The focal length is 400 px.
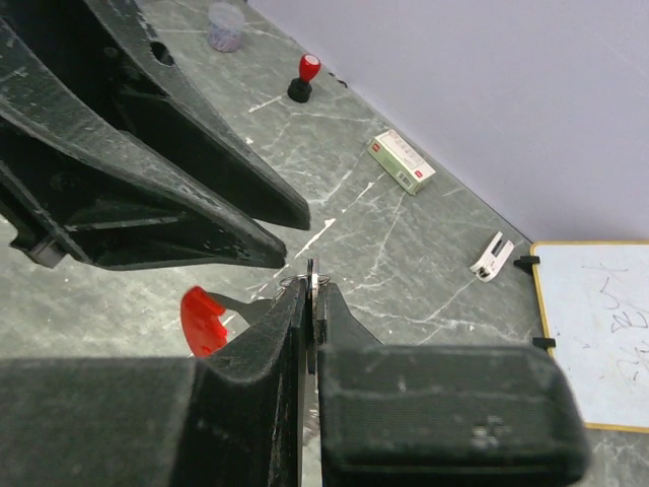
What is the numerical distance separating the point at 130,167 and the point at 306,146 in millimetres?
546

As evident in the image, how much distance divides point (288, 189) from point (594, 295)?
643 mm

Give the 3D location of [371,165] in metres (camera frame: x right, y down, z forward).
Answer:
(0.068, -0.129, 0.687)

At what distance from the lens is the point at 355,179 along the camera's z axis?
65.6 centimetres

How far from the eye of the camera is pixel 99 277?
0.43 metres

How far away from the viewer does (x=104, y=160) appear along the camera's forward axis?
117mm

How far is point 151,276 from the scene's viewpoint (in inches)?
17.71

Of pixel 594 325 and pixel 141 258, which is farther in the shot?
pixel 594 325

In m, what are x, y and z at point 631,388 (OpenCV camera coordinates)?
(0.412, 0.203, 0.543)

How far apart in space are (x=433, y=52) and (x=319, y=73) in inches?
8.55

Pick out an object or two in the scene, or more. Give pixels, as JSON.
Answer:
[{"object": "red tag", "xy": [203, 320]}, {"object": "fine wire ring", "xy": [296, 279]}]

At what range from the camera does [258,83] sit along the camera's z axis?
68.7 centimetres

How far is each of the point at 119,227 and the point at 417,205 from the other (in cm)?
57.4

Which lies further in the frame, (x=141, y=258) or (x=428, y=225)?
(x=428, y=225)

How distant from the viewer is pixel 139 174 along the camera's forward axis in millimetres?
123

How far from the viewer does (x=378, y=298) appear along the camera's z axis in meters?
0.55

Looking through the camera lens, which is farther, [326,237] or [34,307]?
[326,237]

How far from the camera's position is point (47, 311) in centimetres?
39.2
